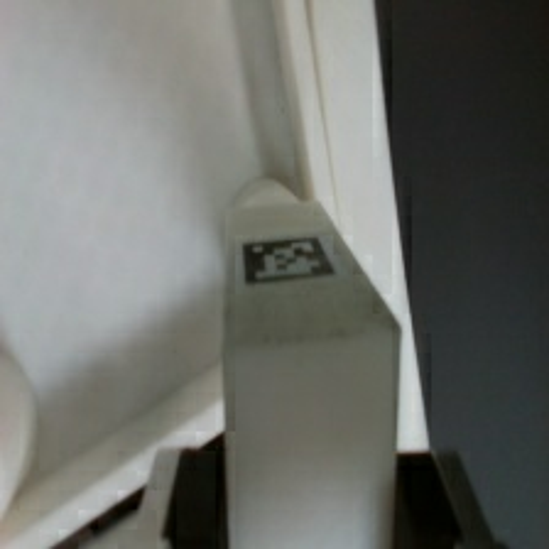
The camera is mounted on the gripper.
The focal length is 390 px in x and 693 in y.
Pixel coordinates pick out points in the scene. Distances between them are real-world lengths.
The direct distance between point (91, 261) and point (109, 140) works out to 27 millimeters.
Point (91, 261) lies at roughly 153 millimeters from the camera.
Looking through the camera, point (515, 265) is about 176 millimeters away.
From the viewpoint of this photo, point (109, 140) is 148 millimeters away.
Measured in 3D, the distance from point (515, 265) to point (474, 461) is 55 millimeters.
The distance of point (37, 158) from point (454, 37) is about 167 millimeters.
